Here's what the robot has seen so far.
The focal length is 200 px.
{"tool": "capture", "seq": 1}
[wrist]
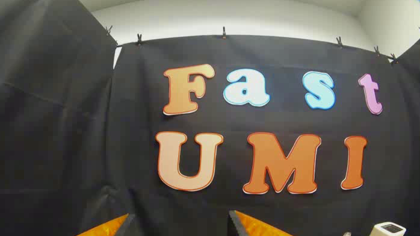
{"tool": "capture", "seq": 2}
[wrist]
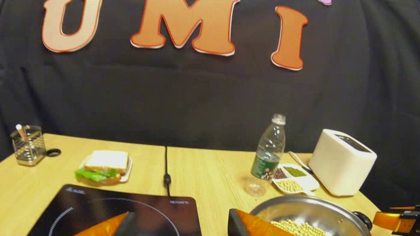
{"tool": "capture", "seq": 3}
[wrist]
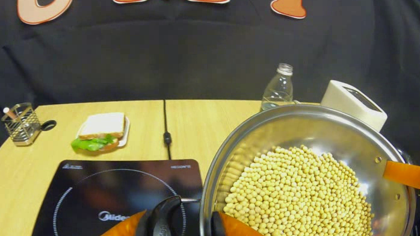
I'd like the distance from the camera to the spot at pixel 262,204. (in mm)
186 mm

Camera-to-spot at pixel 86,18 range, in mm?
454 mm

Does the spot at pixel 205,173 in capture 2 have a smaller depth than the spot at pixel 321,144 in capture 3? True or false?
false

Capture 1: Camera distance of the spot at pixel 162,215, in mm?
843 mm

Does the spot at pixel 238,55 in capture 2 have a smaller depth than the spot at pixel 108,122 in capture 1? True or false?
true

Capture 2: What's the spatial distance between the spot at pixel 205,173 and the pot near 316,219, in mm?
351 mm

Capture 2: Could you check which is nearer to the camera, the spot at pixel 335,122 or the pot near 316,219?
the pot near 316,219

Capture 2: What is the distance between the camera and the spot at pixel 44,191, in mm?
286 mm

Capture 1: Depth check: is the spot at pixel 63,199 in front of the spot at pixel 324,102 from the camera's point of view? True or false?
true

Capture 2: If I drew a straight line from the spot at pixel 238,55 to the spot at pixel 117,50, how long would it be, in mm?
430 mm

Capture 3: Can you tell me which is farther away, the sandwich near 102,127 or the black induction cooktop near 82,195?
the sandwich

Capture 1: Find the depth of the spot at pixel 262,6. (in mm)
2060 mm

